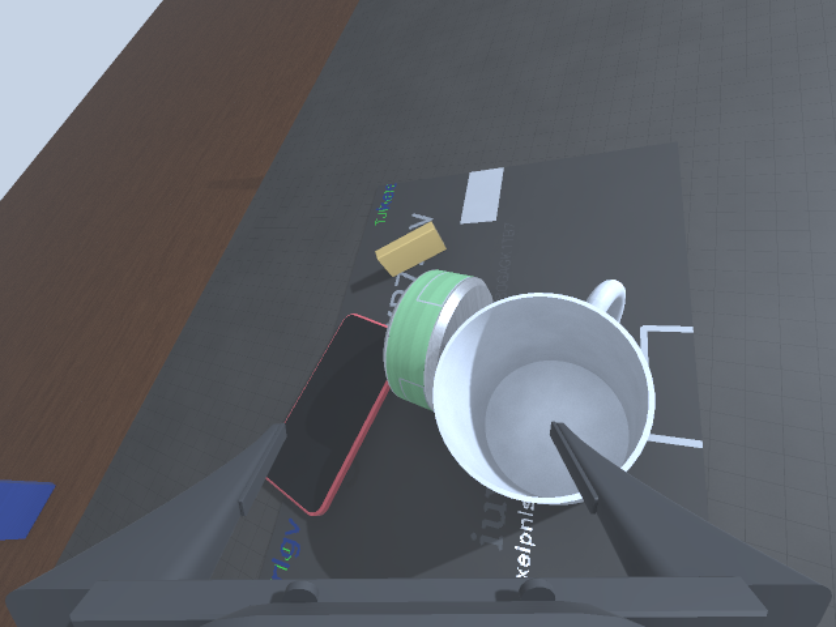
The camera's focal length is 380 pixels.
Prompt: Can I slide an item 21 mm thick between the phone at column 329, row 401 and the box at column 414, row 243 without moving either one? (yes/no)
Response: Yes

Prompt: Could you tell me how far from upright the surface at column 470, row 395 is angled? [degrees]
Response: 1

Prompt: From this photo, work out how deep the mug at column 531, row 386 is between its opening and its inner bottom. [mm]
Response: 87

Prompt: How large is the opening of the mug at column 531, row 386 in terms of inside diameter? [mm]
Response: 83

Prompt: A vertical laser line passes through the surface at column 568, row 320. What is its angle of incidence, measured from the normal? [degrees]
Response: 90

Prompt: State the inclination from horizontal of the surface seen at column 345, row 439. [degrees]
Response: 0

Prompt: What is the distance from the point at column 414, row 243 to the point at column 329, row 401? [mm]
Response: 141

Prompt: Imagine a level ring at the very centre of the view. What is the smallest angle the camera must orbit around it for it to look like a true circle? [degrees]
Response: 35

